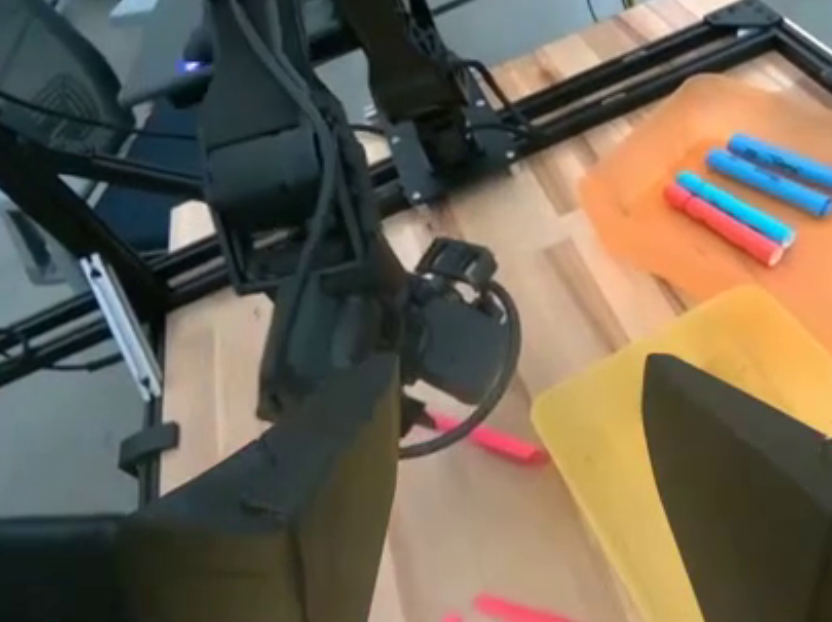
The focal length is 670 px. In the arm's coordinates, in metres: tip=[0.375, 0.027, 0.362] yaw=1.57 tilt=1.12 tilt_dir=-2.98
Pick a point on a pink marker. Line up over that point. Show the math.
Pink marker: at (496, 440)
Spot straight below the gripper: below the image
Error right in the image ≈ -0.102 m
Error up in the image ≈ 0.187 m
Image right, in the arm's axes = (cos(yaw), sin(yaw)) = (cos(1.57), sin(1.57)) = (0.001, 1.000)
Image up, in the arm's axes = (-sin(yaw), cos(yaw)) = (-1.000, 0.001)
Move = error right × image right + error up × image up = -0.102 × (0.001, 1.000) + 0.187 × (-1.000, 0.001) = (-0.187, -0.102) m
Target = tip + move = (0.375, 0.027) + (-0.187, -0.102) = (0.188, -0.075) m
Distance to move = √((-0.187)² + (-0.102)²) = 0.213 m
Lined up before the move (within 0.02 m)? 0.213 ≥ 0.02, so no
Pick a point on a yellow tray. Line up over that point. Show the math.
Yellow tray: at (738, 337)
Spot straight below the gripper: below the image
Error right in the image ≈ 0.091 m
Error up in the image ≈ 0.235 m
Image right, in the arm's axes = (cos(yaw), sin(yaw)) = (cos(1.57), sin(1.57)) = (0.001, 1.000)
Image up, in the arm's axes = (-sin(yaw), cos(yaw)) = (-1.000, 0.001)
Move = error right × image right + error up × image up = 0.091 × (0.001, 1.000) + 0.235 × (-1.000, 0.001) = (-0.235, 0.091) m
Target = tip + move = (0.375, 0.027) + (-0.235, 0.091) = (0.140, 0.118) m
Distance to move = √((-0.235)² + 0.091²) = 0.252 m
Lined up before the move (within 0.02 m)? 0.252 ≥ 0.02, so no
